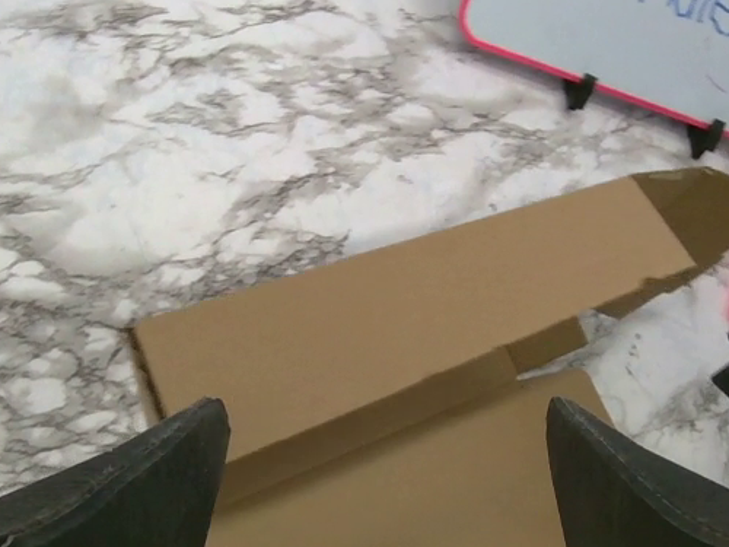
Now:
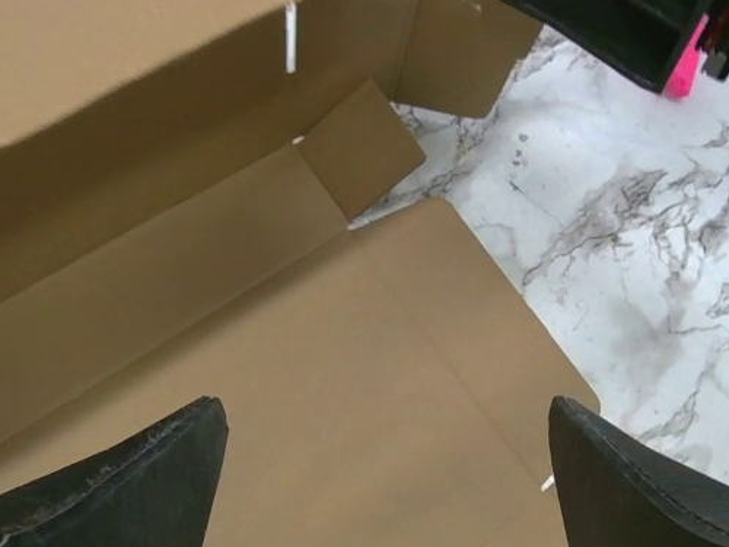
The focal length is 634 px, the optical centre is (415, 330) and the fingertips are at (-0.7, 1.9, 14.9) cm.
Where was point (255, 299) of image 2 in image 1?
[451, 420]
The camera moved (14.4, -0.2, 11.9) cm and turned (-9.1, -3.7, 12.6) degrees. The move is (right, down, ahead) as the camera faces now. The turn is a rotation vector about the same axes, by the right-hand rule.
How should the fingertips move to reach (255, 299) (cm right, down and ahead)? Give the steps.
In image 1: (451, 420)
Lens distortion: small
Without the rotation = (451, 420) rotated by (9.1, 3.7, -12.6) degrees = (499, 305)
Disparity in x = 499 − 255 = 244 px
Pixels from centre = 499 − 415 = 84 px
Depth = (focal length × move right − pixels from centre × move ahead) / disparity = (634 × 14.4 − 84 × 11.9) / 244 = (9129.6 − 999.6) / 244 = 8130 / 244 = 33.3 cm
Right of the camera = (x − centre x) × depth / focal length = (255 − 415) × 33.3 / 634 = -8.4 cm
Down from the camera = (y − centre y) × depth / focal length = (299 − 330) × 33.3 / 634 = -1.6 cm
From the fingertips = (right, down, depth) − fingertips = (-8.4, -1.6, 33.3) − (-0.7, 1.9, 14.9) = (-7.7, -3.5, 18.4) cm
Would the fingertips close on that exact spot? no
